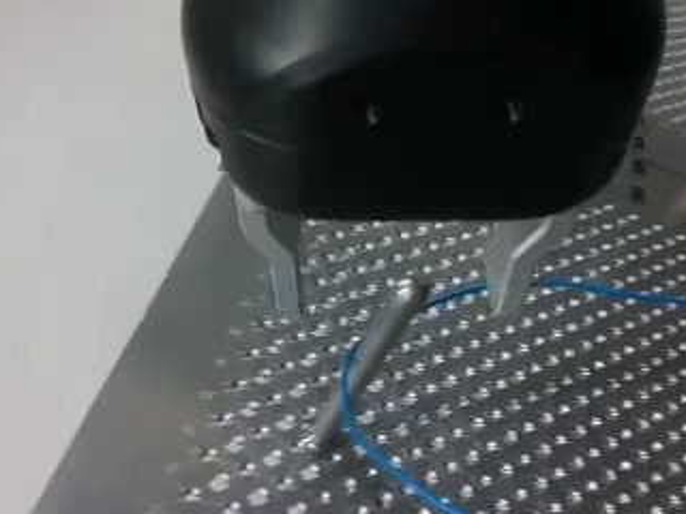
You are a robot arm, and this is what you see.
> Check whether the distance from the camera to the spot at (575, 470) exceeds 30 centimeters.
Yes
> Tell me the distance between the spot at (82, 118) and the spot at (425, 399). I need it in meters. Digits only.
0.276
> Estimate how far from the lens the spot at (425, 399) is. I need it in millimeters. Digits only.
367
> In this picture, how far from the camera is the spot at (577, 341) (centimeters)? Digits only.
41.5
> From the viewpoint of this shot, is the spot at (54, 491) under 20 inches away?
Yes
